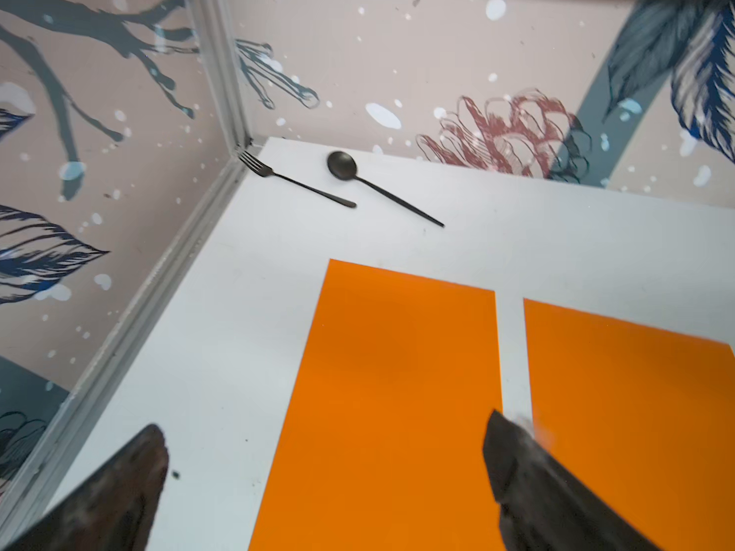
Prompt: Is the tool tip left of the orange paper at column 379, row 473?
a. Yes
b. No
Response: a. Yes

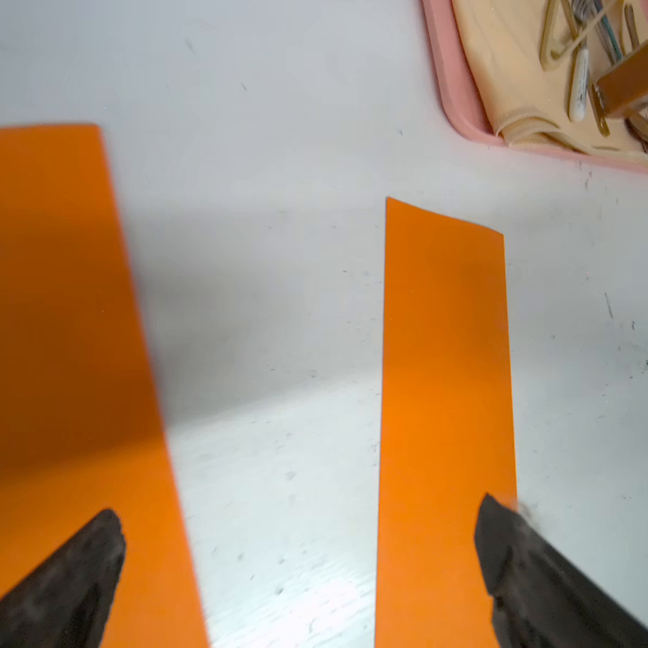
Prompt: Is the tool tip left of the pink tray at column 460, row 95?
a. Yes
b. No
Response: a. Yes

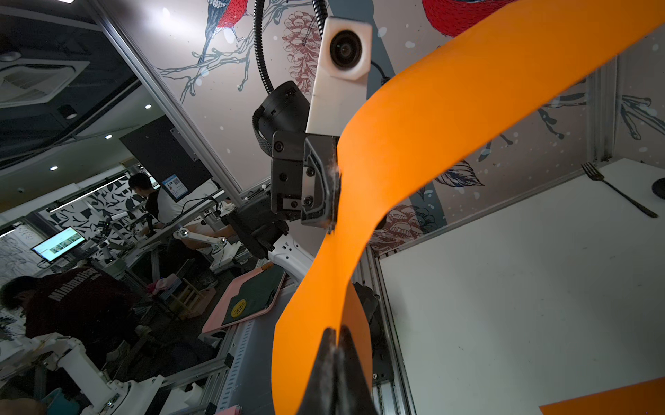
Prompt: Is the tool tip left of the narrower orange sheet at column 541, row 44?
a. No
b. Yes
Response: b. Yes

